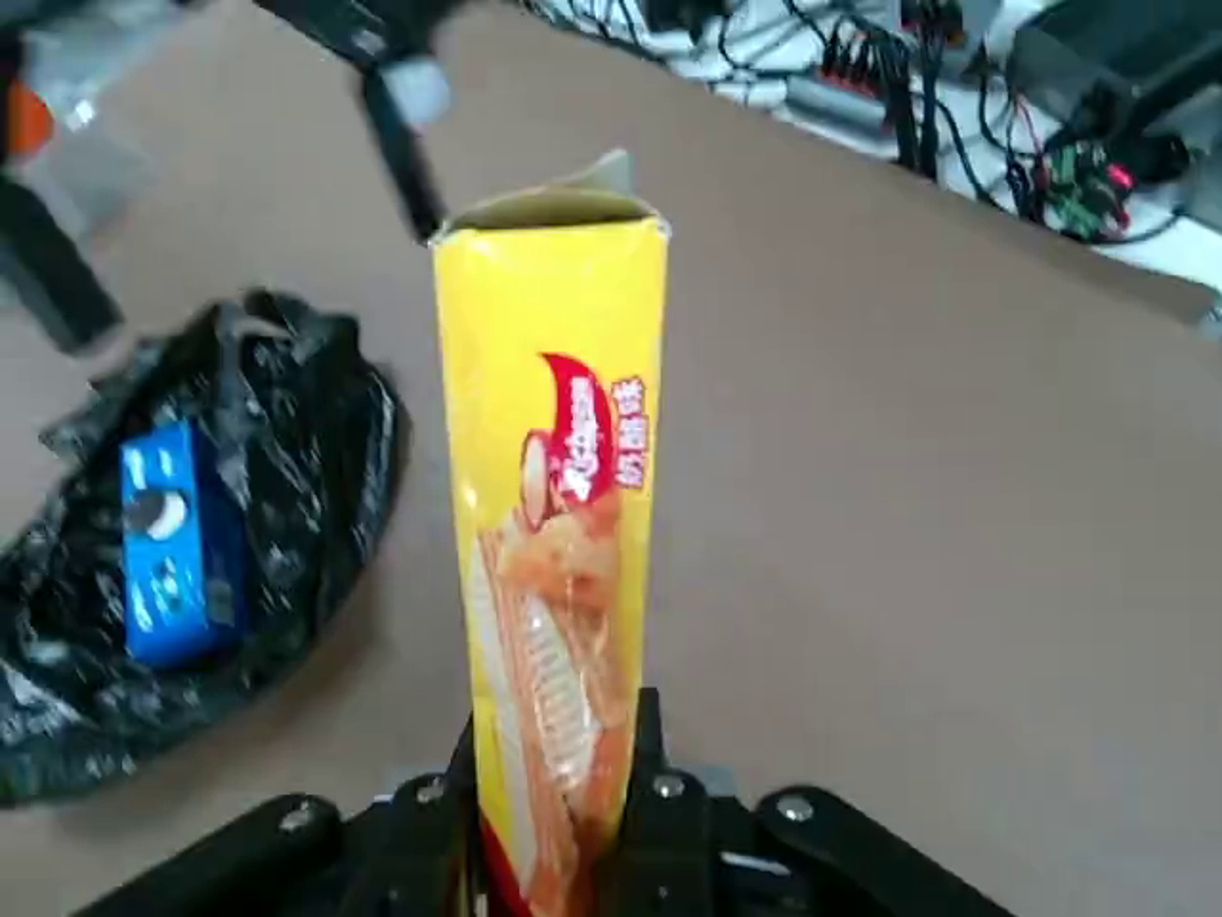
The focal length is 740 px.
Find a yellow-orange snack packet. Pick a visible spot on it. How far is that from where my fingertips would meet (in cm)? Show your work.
Where the fingertips would meet: at (573, 721), depth ≈ 15.6 cm
Yellow-orange snack packet: at (554, 268), depth ≈ 8.0 cm
Ahead = object depth - fingertip depth = 8.0 - 15.6 = -7.6 cm
Right of the fingertips ≈ 0.2 cm
Down from the fingertips ≈ -7.5 cm
Total distance = √(ahead² + right² + down²) = √((-7.6)² + 0.2² + (-7.5)²) = 10.7 cm
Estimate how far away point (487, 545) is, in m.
0.09
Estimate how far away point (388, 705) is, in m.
0.51
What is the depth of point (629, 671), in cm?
9.6
